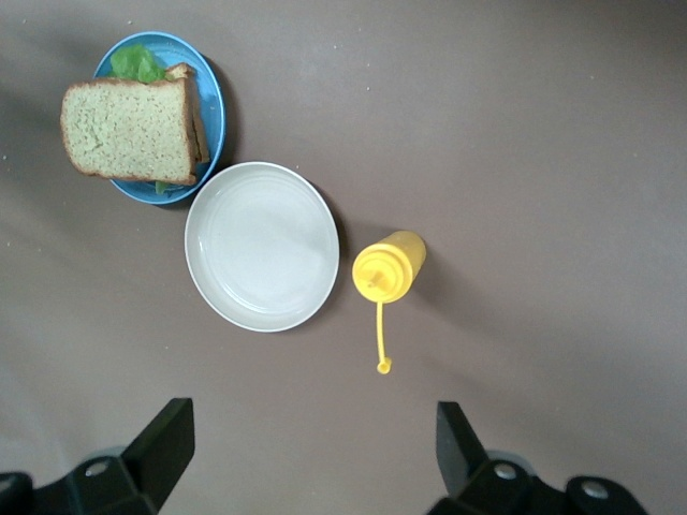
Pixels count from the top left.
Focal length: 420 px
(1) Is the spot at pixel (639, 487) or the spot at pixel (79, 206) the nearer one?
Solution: the spot at pixel (639, 487)
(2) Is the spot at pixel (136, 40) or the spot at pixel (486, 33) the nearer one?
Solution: the spot at pixel (486, 33)
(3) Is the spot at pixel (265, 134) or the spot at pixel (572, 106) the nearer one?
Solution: the spot at pixel (572, 106)
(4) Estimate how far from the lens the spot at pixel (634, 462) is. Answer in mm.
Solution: approx. 424mm
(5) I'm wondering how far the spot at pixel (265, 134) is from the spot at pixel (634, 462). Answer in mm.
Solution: approx. 532mm
